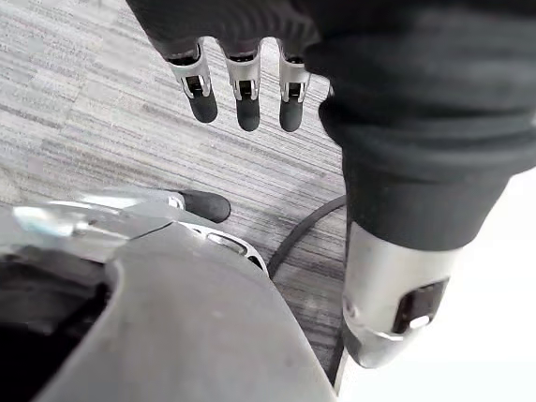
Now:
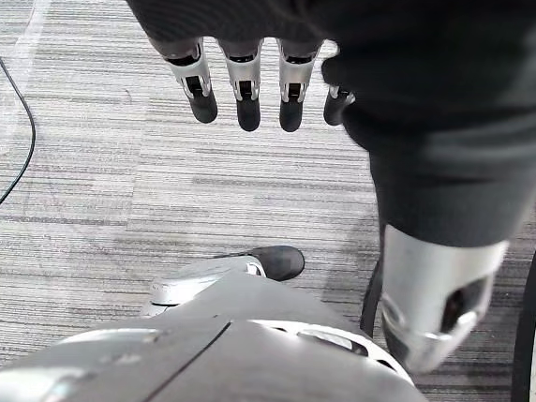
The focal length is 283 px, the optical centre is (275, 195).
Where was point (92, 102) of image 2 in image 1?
out of view
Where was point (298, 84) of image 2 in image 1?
on the gripper
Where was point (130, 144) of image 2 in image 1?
[87, 49]
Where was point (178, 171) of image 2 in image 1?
[130, 92]
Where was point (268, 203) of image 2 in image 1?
[212, 153]
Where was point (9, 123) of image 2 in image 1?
out of view
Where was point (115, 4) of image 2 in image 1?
out of view
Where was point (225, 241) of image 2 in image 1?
[160, 175]
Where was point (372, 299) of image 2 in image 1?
[277, 259]
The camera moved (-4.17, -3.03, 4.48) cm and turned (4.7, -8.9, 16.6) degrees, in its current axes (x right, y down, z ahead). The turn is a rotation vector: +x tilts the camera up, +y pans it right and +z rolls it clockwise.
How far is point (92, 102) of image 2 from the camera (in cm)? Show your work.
In image 1: out of view, so can't triangulate
Depth by eye ≈ 66.1 cm
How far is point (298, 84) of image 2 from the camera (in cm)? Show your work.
In image 1: it moves with the camera, so can't triangulate
Depth by eye ≈ 16.2 cm
